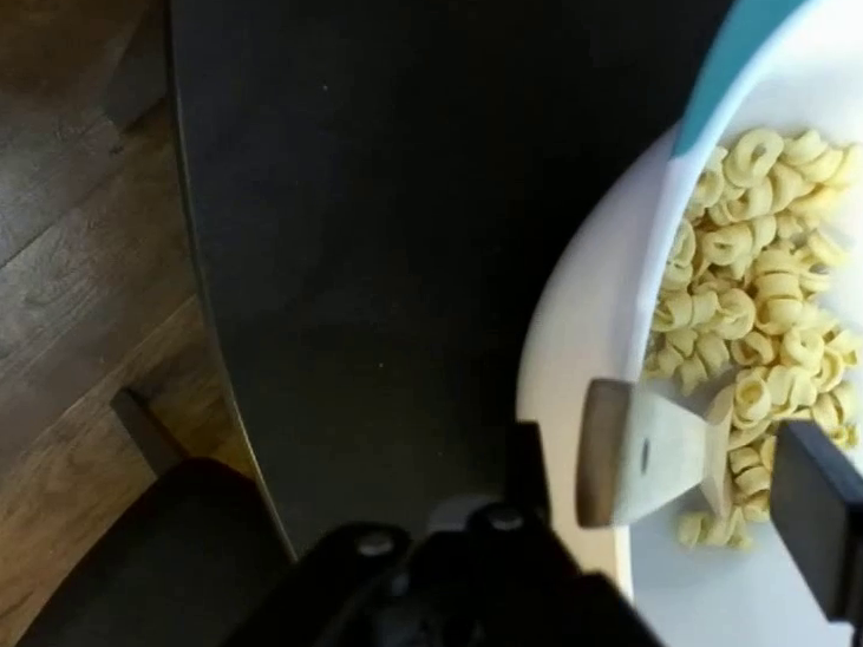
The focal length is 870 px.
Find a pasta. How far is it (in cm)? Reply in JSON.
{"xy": [744, 319], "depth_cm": 36.0}
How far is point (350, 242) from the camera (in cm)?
31.6
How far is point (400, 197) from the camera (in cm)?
32.3
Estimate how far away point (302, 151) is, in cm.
30.4
